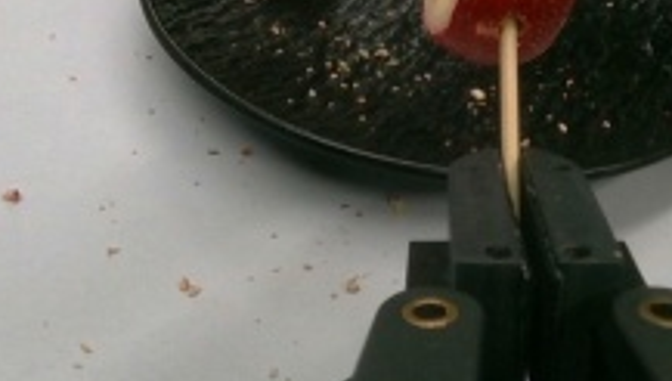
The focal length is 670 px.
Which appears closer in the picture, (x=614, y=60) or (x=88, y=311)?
(x=88, y=311)

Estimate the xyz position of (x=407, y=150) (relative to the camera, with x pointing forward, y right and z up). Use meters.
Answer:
(0.170, 0.019, 0.010)

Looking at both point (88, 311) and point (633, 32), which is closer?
point (88, 311)

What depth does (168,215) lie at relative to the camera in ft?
0.594

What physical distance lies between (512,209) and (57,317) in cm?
11.5

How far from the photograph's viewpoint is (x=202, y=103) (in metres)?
0.211

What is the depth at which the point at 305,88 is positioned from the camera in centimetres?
19.2

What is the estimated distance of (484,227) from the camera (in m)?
0.083

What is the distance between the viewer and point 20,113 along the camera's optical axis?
206mm

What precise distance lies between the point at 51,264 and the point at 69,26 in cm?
9.8

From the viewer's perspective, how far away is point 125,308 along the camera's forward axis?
16.3 cm

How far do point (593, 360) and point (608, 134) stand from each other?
0.405ft

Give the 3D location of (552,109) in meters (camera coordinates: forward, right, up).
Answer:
(0.196, 0.066, 0.024)

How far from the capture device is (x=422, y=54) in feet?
0.712

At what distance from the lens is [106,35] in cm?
23.2

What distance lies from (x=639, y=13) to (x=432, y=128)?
0.364 ft

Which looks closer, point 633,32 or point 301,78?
point 301,78

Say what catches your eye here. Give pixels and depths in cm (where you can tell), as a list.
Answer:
- round plate (648, 88): 20.1 cm
- pale wooden skewer (506, 100)
